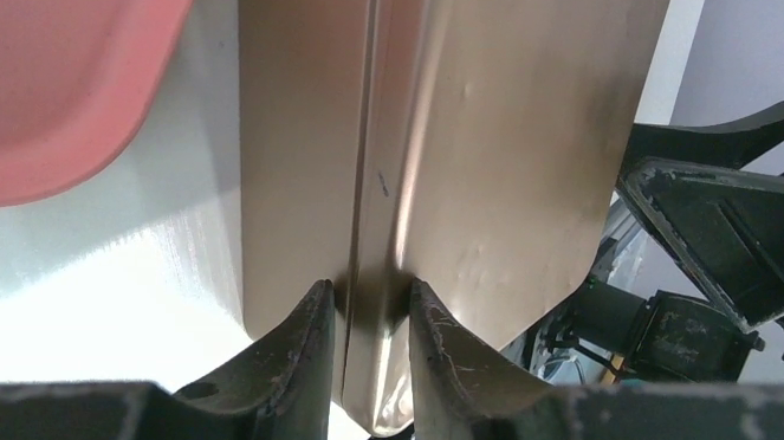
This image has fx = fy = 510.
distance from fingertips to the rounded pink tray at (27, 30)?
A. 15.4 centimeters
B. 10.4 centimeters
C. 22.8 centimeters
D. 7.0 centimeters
B. 10.4 centimeters
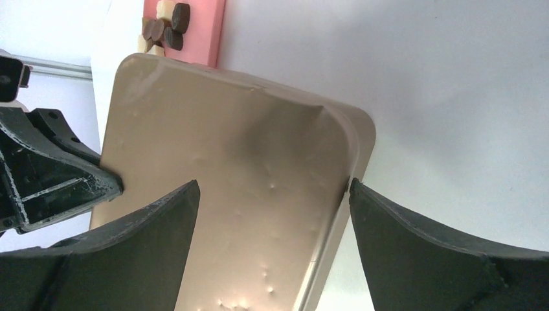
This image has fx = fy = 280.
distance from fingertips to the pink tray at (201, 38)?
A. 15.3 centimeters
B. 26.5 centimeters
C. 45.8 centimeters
B. 26.5 centimeters
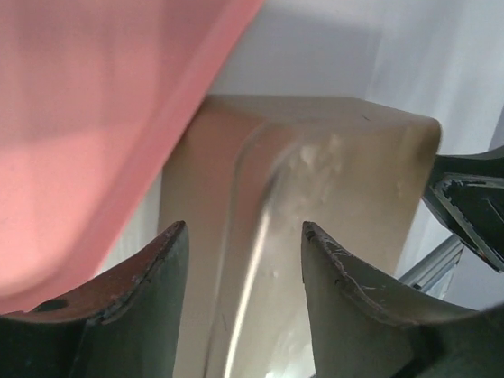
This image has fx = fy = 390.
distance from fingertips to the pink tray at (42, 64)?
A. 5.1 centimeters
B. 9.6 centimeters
B. 9.6 centimeters
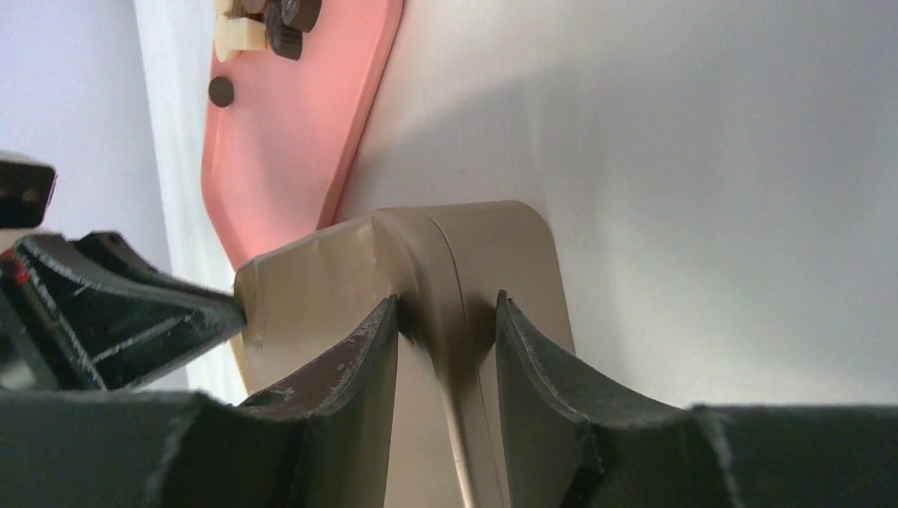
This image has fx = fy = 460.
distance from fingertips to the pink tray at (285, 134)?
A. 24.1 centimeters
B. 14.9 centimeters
A. 24.1 centimeters
